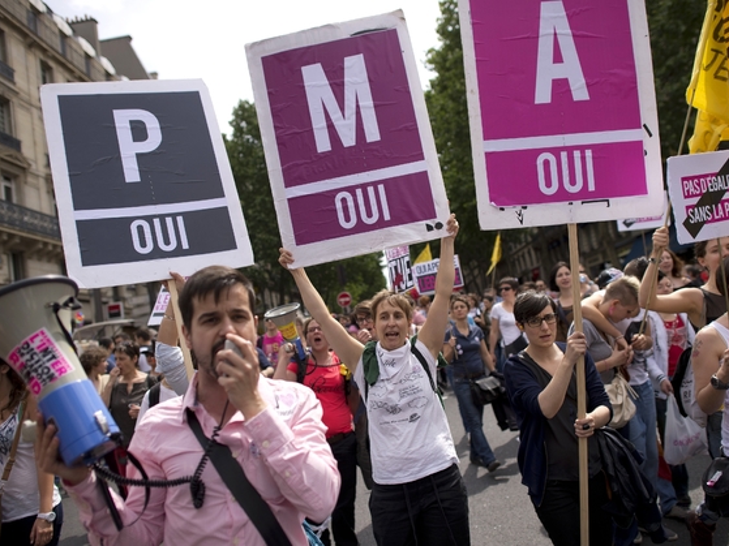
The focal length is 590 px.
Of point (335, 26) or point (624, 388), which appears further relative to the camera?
point (624, 388)

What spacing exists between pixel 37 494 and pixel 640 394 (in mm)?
4364

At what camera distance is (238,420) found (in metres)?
1.85

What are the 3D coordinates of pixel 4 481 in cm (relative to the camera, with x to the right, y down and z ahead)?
(-207, 120, 342)

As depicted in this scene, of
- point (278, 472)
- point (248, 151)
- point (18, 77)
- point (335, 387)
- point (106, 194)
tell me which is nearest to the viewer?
point (278, 472)

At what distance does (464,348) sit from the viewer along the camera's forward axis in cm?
788

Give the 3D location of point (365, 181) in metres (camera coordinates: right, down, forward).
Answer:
(0.01, -0.52, 3.32)

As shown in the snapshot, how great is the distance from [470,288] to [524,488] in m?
64.3

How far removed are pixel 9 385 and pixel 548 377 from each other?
3.27 m

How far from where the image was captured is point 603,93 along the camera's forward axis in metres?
3.15

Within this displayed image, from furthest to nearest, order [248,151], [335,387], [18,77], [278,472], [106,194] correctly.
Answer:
[248,151], [18,77], [335,387], [106,194], [278,472]

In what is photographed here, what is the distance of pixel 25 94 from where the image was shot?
2790 cm

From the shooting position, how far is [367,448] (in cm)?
512

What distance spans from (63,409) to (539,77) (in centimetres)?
277

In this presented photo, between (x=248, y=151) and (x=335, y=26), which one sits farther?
(x=248, y=151)

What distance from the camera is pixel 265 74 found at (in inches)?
133

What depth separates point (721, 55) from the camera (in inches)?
143

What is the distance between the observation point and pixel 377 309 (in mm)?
3659

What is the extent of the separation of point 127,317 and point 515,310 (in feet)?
120

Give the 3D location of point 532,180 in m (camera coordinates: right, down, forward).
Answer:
(0.91, -0.50, 3.14)

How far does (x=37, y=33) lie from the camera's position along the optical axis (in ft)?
96.1

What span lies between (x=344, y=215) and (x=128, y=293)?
38.0 meters

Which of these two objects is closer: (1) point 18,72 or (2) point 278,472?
(2) point 278,472
